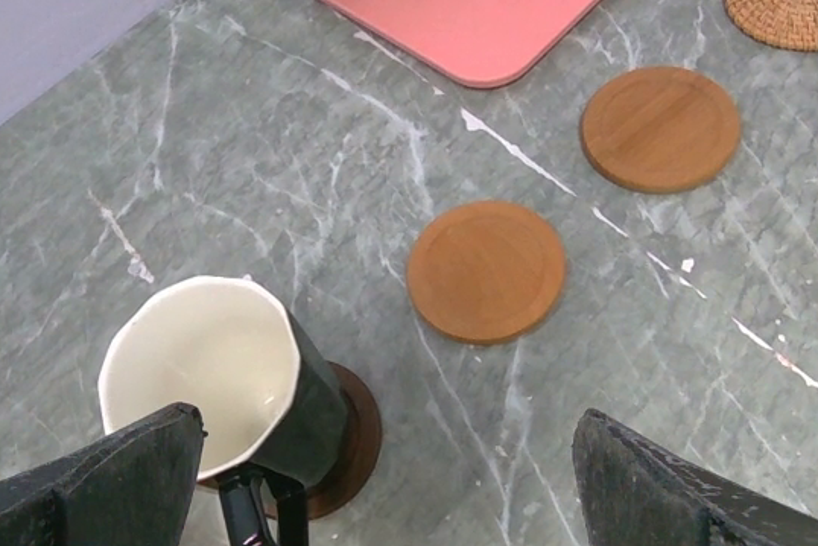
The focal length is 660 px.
What is the depth value of the pink tray? In inches, please. Reply in plain English.
=> Roughly 17.8 in from the viewpoint.
I need the width of the orange coaster @ [485, 262]. In inches, please. Reply in plain English.
=> Best guess: 3.5 in.
Tell me how far it is between the orange coaster @ [485, 262] and the pink tray @ [476, 22]. In inches, please. Reply in plain English.
=> That's roughly 7.6 in.
